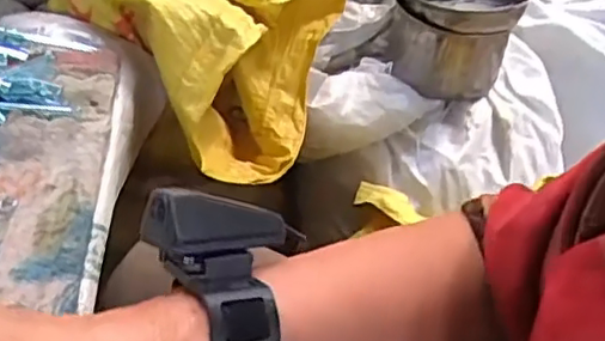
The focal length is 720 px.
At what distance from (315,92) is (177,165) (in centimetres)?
16.7

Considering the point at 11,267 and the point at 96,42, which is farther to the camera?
the point at 96,42

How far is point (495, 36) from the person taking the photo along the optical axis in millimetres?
818

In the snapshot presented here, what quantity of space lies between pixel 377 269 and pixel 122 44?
0.359 meters

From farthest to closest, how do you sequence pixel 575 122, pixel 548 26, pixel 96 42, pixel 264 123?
pixel 575 122
pixel 548 26
pixel 264 123
pixel 96 42

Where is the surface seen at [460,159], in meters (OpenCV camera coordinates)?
(0.172, -0.013, 0.824)

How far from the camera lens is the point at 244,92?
0.740 meters

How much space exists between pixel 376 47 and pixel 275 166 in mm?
316

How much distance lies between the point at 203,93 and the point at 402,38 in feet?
1.223

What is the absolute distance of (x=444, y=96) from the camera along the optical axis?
0.873 meters

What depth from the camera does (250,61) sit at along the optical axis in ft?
2.383

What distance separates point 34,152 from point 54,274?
11.7 cm

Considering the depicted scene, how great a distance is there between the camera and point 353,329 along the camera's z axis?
0.368 m

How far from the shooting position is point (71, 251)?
43.3 cm

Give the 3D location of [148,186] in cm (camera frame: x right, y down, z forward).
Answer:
(-16.8, 1.7, 77.1)

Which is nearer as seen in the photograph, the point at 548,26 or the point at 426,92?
the point at 426,92

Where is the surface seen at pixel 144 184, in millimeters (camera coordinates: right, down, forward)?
(-173, 16, 772)

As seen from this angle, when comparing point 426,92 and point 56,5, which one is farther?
point 426,92

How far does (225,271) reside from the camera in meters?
0.345

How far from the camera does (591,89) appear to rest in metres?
1.118

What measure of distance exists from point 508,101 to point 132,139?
0.504 meters

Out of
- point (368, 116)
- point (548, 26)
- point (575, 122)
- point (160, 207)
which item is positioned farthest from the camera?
point (575, 122)

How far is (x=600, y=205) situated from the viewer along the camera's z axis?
28.9 cm
